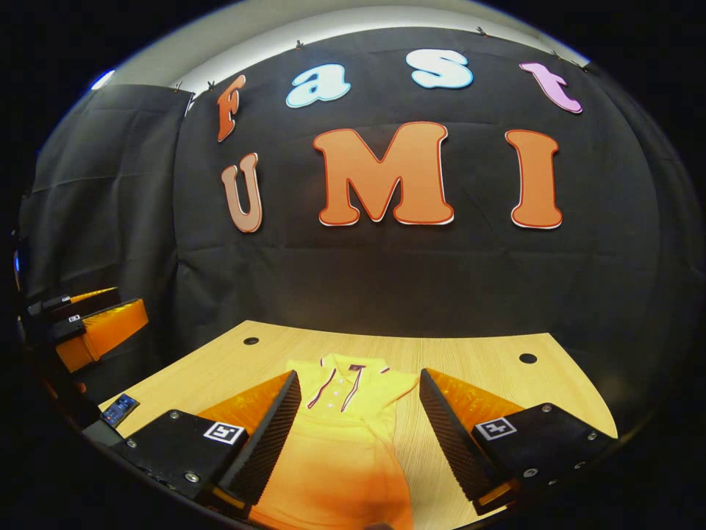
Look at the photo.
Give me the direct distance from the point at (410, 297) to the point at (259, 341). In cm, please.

48.8

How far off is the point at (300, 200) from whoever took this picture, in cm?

64.3

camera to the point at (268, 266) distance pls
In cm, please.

74.9

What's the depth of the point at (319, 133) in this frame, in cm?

56.7

